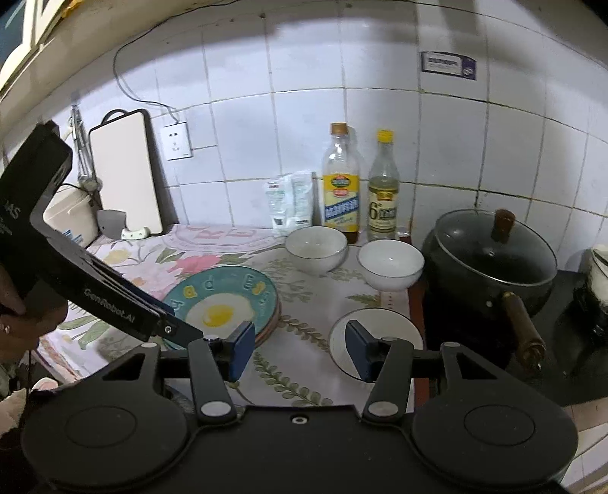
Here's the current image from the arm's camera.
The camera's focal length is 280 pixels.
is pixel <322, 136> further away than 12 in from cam yes
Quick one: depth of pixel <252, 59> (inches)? About 18.8 in.
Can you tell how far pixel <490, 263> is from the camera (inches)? I'd say 13.8 in.
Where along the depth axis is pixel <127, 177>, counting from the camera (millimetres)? 682 mm, roughly.
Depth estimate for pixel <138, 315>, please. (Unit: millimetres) Depth: 145 mm.
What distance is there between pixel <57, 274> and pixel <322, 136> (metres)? My estimate is 0.557 m.
